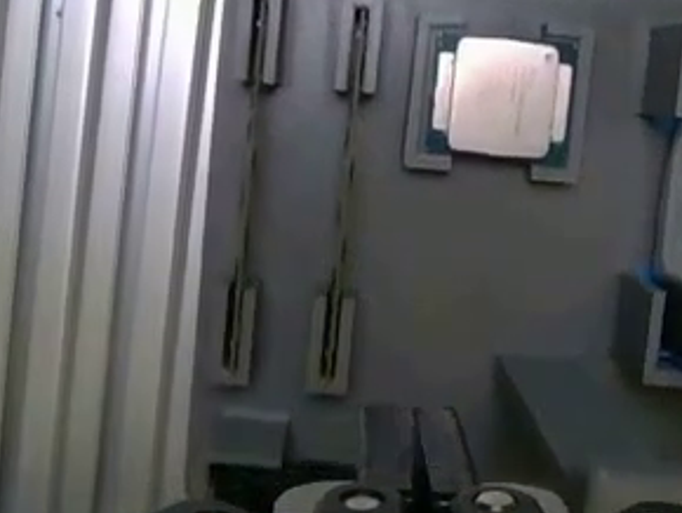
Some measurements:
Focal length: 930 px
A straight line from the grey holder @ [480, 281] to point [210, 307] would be 4.1 in long.
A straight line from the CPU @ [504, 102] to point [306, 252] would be 3.7 in long.
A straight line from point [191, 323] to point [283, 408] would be 1.9 in long.
